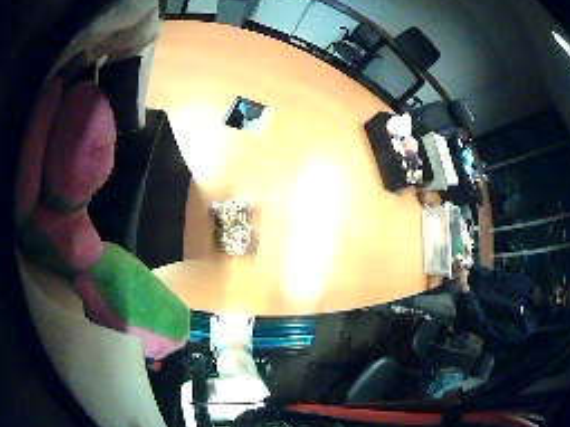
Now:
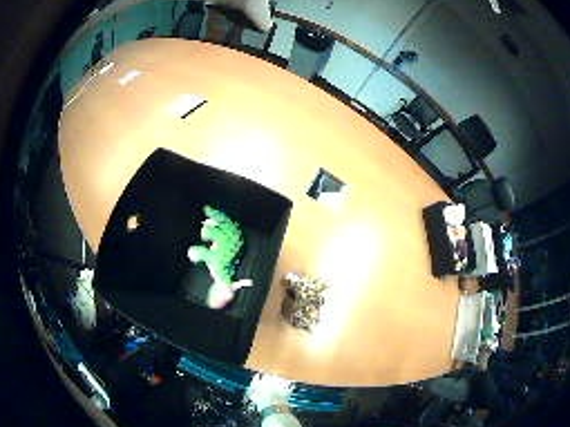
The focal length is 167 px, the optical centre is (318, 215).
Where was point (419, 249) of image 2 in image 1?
[365, 164]
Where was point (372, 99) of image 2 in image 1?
[311, 33]
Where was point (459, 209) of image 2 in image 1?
[404, 119]
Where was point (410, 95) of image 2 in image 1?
[349, 21]
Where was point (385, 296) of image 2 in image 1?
[329, 212]
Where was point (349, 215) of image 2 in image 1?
[274, 136]
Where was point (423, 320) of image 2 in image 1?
[381, 235]
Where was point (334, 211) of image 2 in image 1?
[259, 136]
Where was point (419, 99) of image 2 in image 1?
[362, 27]
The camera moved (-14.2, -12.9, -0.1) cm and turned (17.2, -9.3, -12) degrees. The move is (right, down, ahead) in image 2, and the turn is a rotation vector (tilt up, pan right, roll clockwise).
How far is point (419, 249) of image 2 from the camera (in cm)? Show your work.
In image 1: (365, 164)
Lens distortion: too large to triangulate
Estimated depth ≈ 77.2 cm
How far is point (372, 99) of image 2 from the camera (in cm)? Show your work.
In image 1: (311, 33)
Lens distortion: too large to triangulate
Estimated depth ≈ 220.8 cm
